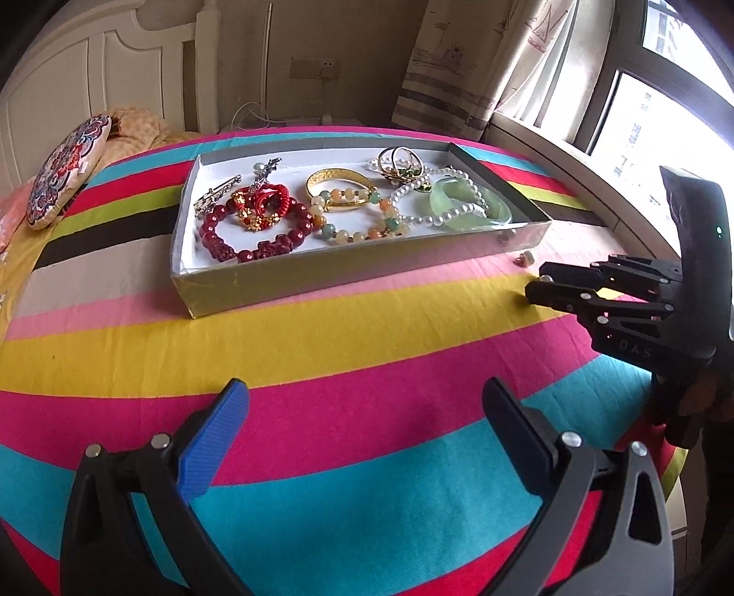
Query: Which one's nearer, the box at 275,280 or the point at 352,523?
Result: the point at 352,523
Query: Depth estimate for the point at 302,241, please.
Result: 0.175 metres
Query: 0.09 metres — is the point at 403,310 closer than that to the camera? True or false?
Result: false
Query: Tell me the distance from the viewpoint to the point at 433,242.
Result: 0.165 metres
